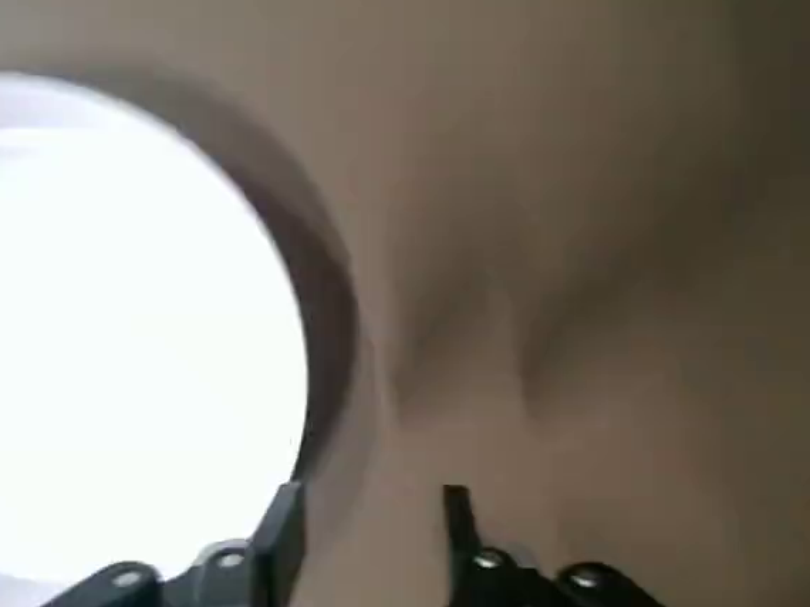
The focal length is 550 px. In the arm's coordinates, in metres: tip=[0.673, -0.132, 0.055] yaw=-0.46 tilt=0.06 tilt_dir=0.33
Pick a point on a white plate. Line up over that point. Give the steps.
White plate: at (127, 346)
Spot straight below the gripper: (377, 455)
Error right in the picture: about -0.087 m
Error up in the picture: about 0.043 m
Picture right, in the arm's axes = (cos(yaw), sin(yaw)) = (cos(-0.46), sin(-0.46)) = (0.896, -0.444)
Picture up, in the arm's axes = (-sin(yaw), cos(yaw)) = (0.444, 0.896)
Move = error right * picture right + error up * picture up = -0.087 * (0.896, -0.444) + 0.043 * (0.444, 0.896) = (-0.059, 0.077) m
Target = tip + move = (0.673, -0.132) + (-0.059, 0.077) = (0.614, -0.055) m
Distance to move = sqrt((-0.059)^2 + 0.077^2) = 0.097 m
Lined up already (within 0.02 m)? 0.097 >= 0.02, so no
